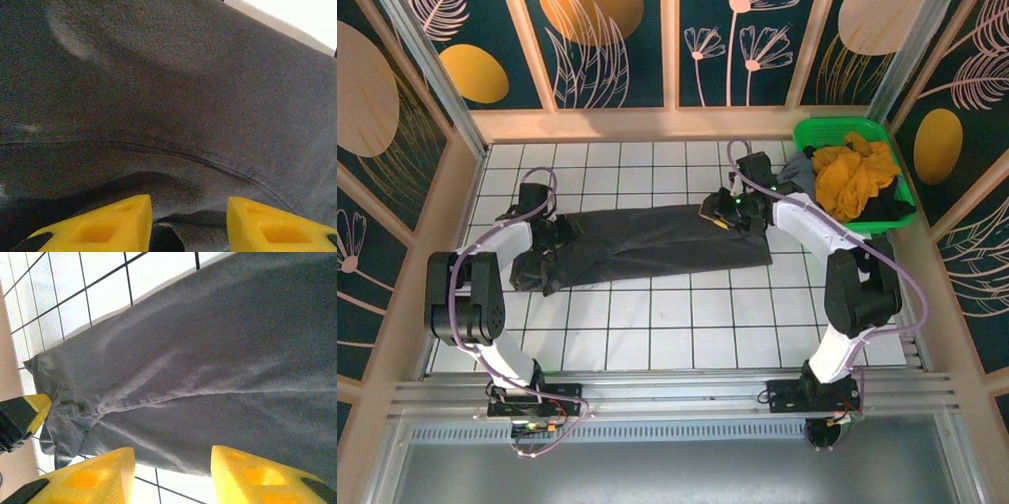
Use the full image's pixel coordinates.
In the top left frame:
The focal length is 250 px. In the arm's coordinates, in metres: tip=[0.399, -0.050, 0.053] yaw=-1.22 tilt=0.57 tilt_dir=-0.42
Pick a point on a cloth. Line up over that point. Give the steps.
Cloth: at (193, 92)
Going straight down, the gripper lands at: (172, 192)
Error right in the picture ≈ 0.011 m
Error up in the picture ≈ 0.045 m
Picture right, in the arm's axes = (cos(yaw), sin(yaw)) = (cos(-1.22), sin(-1.22)) = (0.344, -0.939)
Picture up, in the arm's axes = (-sin(yaw), cos(yaw)) = (0.939, 0.344)
Move = error right × picture right + error up × picture up = 0.011 × (0.344, -0.939) + 0.045 × (0.939, 0.344) = (0.046, 0.005) m
Target = tip + move = (0.399, -0.050) + (0.046, 0.005) = (0.445, -0.045) m
Length of the move = √(0.046² + 0.005²) = 0.046 m
Lined up before the move (within 0.02 m)? 0.046 ≥ 0.02, so no
